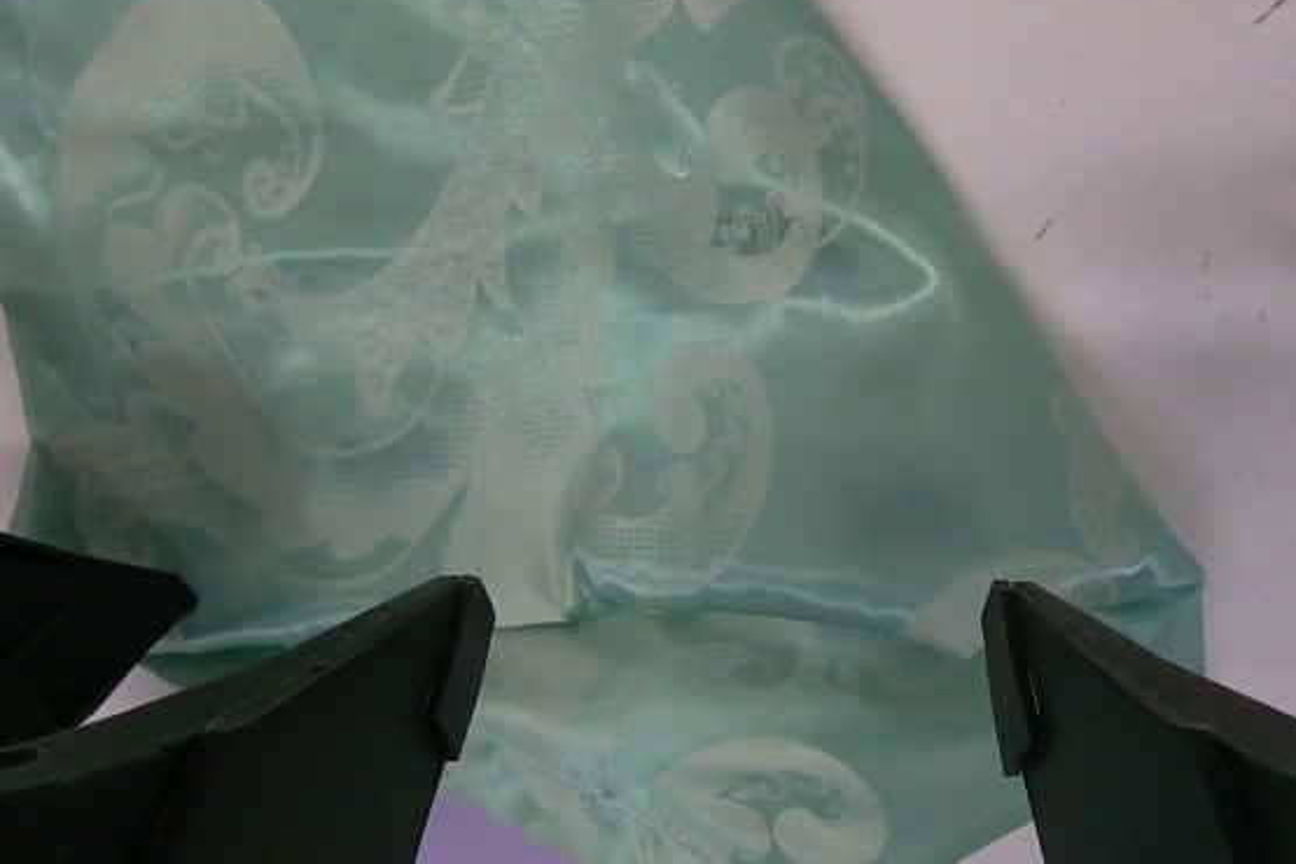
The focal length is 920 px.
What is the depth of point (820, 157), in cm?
26.0
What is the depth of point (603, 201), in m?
0.269
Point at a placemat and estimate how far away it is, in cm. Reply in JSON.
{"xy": [468, 281], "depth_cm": 27.8}
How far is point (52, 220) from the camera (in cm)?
28.9
